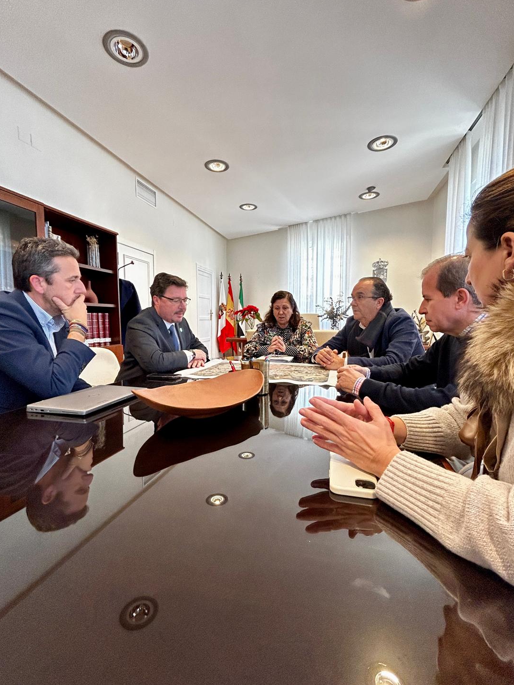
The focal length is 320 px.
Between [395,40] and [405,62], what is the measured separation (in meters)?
0.22

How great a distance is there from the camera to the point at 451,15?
1.88 metres

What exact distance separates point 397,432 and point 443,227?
15.4 ft

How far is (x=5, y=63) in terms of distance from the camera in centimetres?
212

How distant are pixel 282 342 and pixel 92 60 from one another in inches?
92.7

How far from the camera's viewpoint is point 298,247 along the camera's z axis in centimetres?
597

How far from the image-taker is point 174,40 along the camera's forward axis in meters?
2.00

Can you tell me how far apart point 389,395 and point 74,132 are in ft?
11.2

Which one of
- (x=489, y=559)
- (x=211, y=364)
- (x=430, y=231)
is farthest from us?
(x=430, y=231)

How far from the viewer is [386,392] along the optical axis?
3.72 ft

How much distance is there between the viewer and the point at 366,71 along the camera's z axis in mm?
2290

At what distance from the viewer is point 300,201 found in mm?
4839

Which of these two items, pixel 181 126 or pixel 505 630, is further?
pixel 181 126

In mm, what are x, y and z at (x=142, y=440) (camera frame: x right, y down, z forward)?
(-242, 206, 661)

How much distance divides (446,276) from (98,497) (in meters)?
1.36

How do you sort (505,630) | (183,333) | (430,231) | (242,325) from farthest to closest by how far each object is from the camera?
(242,325), (430,231), (183,333), (505,630)

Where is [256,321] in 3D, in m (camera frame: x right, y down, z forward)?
(-0.02, -0.42, 6.44)

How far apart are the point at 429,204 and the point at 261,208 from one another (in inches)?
103

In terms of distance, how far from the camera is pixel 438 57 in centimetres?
218

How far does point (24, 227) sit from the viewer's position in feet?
7.45

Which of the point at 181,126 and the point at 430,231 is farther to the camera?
the point at 430,231

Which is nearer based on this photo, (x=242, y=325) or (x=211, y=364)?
(x=211, y=364)

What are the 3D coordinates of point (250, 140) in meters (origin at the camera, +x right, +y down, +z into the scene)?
(-0.07, -1.99, 3.15)
